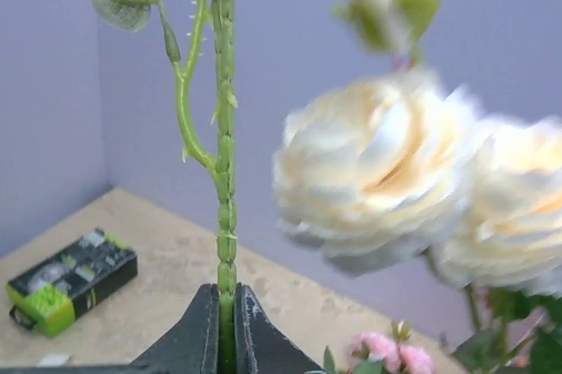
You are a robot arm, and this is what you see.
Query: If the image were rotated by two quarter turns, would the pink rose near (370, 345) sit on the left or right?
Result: left
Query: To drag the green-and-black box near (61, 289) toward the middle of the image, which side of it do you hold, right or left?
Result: right
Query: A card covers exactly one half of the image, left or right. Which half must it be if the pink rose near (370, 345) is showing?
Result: left
